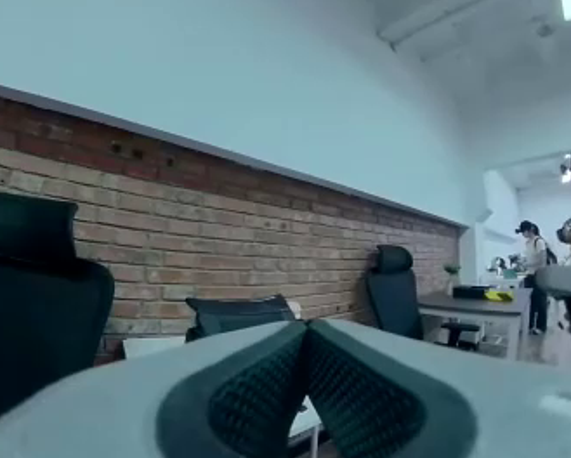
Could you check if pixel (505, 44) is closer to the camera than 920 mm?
no
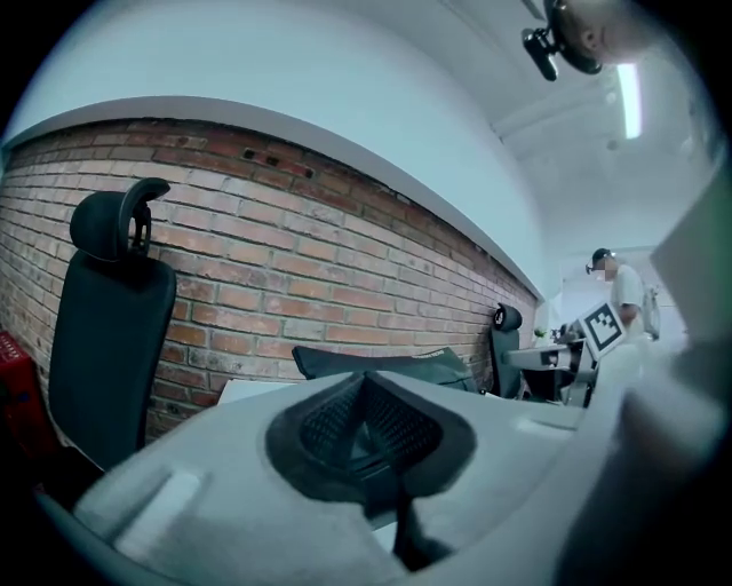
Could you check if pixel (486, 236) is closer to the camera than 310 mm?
no
